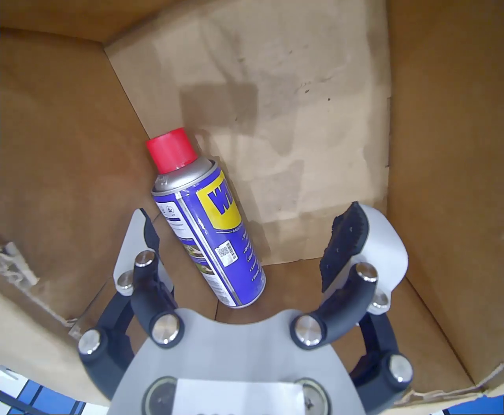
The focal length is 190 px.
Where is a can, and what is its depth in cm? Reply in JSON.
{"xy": [208, 232], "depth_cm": 16.0}
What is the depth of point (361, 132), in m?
0.166
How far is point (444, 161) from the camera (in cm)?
11.2
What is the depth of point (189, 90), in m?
0.160
